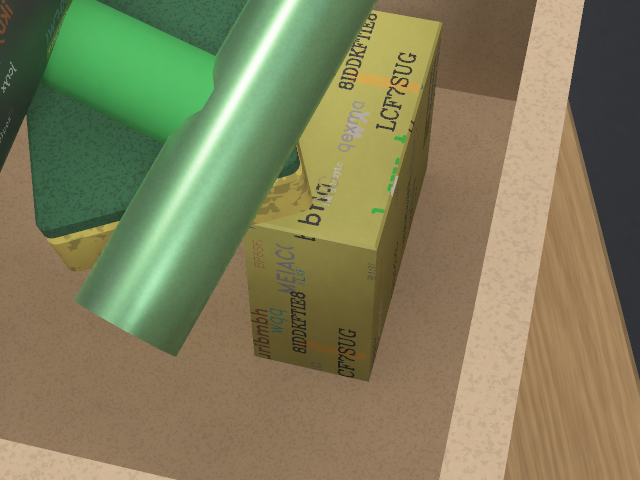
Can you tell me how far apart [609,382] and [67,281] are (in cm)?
17.6

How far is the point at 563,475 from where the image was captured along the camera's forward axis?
34.4cm

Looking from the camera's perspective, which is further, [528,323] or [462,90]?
[462,90]

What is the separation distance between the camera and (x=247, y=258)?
323 mm

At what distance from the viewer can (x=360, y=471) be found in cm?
34.2

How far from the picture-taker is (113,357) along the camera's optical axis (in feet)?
1.20

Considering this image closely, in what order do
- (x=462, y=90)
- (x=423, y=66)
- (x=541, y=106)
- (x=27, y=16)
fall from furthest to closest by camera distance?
(x=462, y=90) → (x=423, y=66) → (x=27, y=16) → (x=541, y=106)

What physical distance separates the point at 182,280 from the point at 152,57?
0.05 meters

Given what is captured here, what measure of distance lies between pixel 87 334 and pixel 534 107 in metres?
0.21

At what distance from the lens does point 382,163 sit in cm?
32.1

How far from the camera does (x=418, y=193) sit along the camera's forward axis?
1.301 ft

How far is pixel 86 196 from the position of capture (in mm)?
291

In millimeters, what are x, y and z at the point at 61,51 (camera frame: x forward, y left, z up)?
(281, 62, 45)

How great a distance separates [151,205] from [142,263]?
1.3 centimetres

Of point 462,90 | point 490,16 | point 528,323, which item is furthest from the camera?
point 462,90

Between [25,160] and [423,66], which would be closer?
[423,66]

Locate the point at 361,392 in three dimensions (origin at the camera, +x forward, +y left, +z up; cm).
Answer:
(35.8, -1.3, -4.6)

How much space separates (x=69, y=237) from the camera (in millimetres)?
295

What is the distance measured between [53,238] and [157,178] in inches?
1.71

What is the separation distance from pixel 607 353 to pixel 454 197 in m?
0.07

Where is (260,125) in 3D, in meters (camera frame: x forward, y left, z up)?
(0.266, 0.013, 0.026)

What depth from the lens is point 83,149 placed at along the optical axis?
0.980 ft
